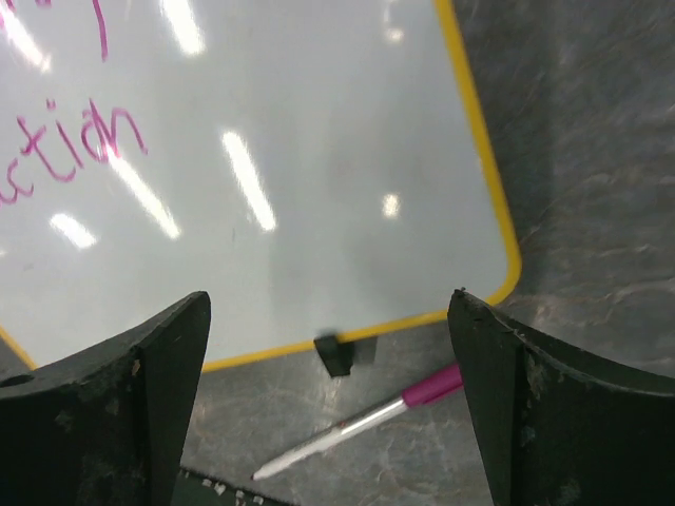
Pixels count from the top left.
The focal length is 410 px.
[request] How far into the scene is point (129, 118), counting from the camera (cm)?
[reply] 19.8 centimetres or so.
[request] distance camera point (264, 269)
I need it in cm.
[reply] About 22.8 centimetres from the camera.
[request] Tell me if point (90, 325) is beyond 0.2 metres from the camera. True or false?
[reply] true
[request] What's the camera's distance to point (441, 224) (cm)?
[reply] 19.5 centimetres, roughly.
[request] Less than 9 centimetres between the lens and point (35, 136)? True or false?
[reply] false
